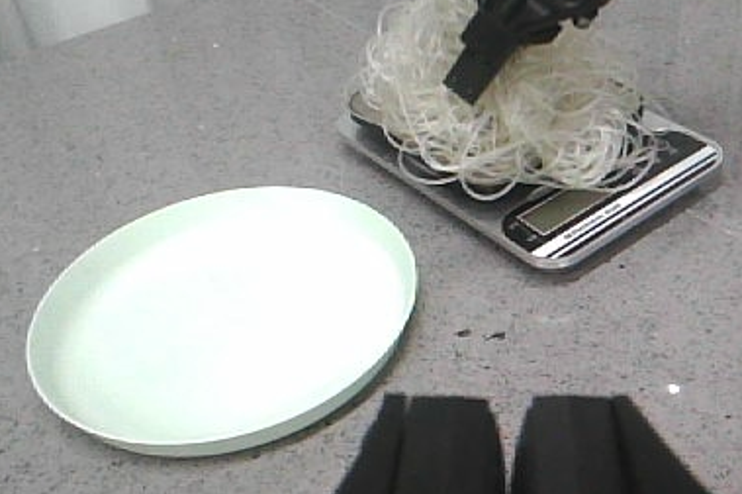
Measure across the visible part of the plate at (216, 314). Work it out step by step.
True span ≈ 17.9 cm
Opposite edges: (30, 376), (417, 270)
Apparent span = √((417 − 30)² + (376 − 270)²) = 401 px
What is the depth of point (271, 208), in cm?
53.3
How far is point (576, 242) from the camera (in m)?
0.49
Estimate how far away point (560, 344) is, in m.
0.46
